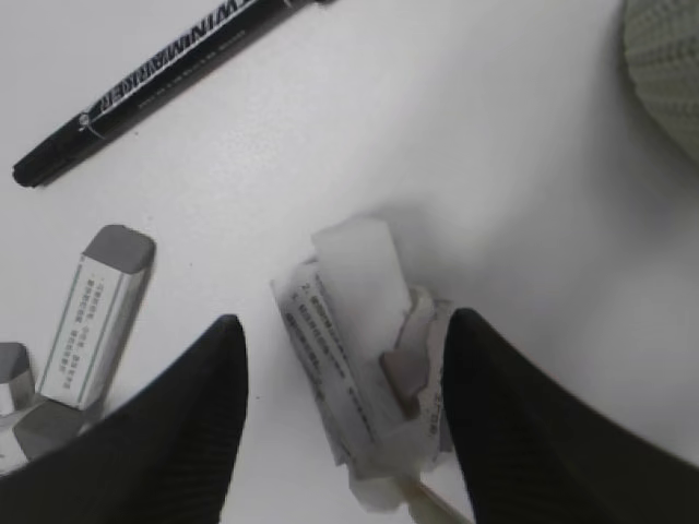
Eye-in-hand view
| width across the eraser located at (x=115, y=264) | 0.7 inches. |
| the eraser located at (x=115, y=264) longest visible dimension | 2.1 inches. |
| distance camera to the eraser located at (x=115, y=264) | 5.9 inches. |
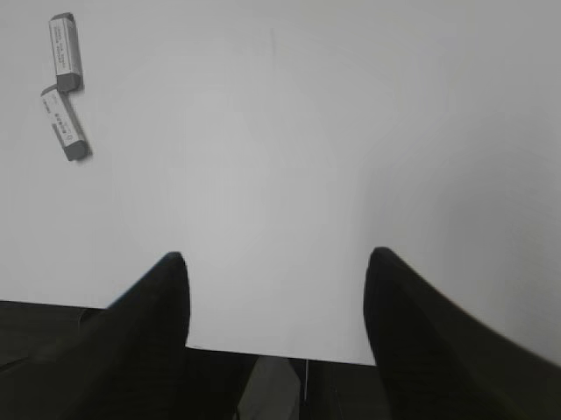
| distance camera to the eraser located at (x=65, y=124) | 12.9 inches. |
